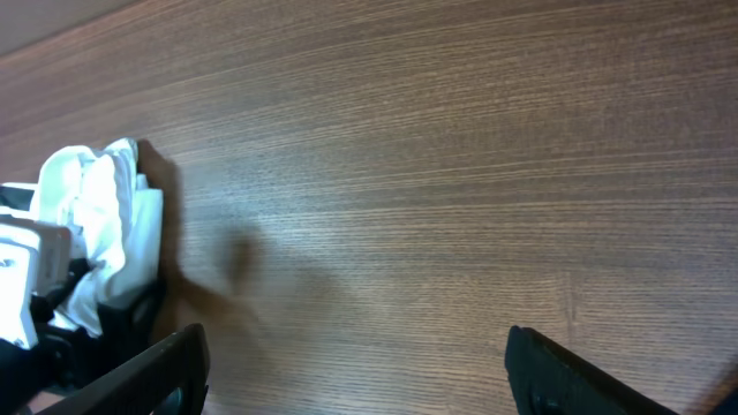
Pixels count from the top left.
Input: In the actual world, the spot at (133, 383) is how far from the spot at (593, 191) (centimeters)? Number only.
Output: 24.7
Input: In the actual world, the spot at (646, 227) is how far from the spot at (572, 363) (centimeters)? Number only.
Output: 19.4
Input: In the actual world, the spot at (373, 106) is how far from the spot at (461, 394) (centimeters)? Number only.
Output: 21.2
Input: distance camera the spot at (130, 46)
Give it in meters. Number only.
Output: 0.378
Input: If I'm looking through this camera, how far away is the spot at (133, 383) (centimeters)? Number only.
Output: 6.4
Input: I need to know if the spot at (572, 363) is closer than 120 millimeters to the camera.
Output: yes
